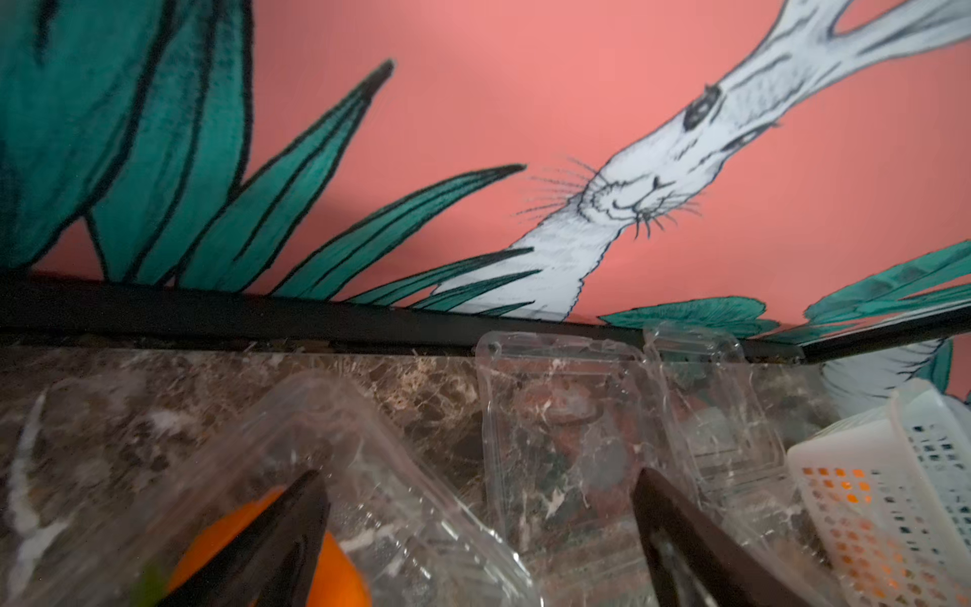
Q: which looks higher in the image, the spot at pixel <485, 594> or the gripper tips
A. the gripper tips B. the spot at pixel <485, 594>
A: A.
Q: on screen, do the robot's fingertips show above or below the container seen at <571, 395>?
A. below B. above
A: A.
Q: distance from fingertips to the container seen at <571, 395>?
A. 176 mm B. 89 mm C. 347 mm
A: A.
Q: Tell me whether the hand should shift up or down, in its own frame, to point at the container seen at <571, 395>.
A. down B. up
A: A.
